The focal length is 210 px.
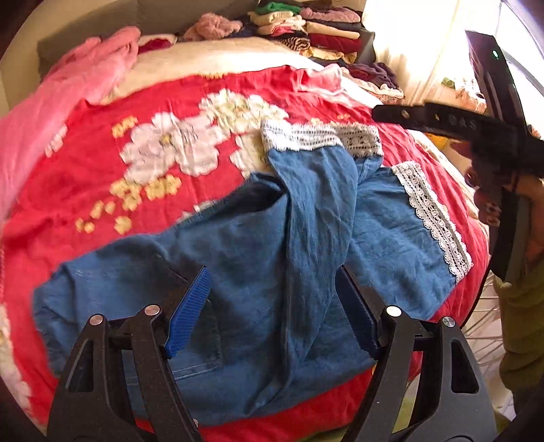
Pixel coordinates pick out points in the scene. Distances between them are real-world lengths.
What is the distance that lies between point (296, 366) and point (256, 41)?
160.4 centimetres

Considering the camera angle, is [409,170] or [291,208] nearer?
[291,208]

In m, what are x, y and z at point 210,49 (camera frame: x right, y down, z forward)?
(-0.329, -0.916, 0.836)

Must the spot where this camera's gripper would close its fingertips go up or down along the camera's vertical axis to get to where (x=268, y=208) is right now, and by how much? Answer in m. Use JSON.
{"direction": "up", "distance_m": 0.042}

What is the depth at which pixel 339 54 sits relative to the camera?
1.31m

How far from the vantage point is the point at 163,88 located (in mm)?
366

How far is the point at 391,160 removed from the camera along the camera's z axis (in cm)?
30.2

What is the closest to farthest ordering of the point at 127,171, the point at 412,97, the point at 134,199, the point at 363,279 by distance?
1. the point at 363,279
2. the point at 134,199
3. the point at 127,171
4. the point at 412,97

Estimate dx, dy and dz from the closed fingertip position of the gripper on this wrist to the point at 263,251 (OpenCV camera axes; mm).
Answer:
(-6, -8, 36)

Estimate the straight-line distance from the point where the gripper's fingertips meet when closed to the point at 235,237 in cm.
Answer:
4.8

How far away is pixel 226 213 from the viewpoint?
19.7 cm

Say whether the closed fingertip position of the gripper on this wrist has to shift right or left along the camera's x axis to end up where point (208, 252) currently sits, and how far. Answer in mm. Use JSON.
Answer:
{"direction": "left", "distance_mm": 49}

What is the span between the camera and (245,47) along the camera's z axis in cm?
88.8

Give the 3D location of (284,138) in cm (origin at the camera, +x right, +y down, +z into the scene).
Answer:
(1.8, -11.3, 28.6)

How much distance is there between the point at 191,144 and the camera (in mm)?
265

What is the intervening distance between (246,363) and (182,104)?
1.295 ft

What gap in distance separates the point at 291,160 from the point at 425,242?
0.21m

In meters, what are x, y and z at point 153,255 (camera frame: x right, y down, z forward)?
(-0.101, 0.033, 0.158)

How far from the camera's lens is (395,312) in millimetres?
67

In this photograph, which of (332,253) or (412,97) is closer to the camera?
(332,253)

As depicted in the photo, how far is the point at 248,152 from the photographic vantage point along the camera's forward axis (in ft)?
0.88

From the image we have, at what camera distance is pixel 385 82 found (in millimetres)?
1147

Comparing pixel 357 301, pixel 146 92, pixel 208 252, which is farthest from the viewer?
pixel 146 92

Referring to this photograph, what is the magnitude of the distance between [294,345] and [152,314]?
4.71 inches

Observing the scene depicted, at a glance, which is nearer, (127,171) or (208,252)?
(208,252)

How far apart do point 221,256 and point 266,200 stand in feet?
0.23

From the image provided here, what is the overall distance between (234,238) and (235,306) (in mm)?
54
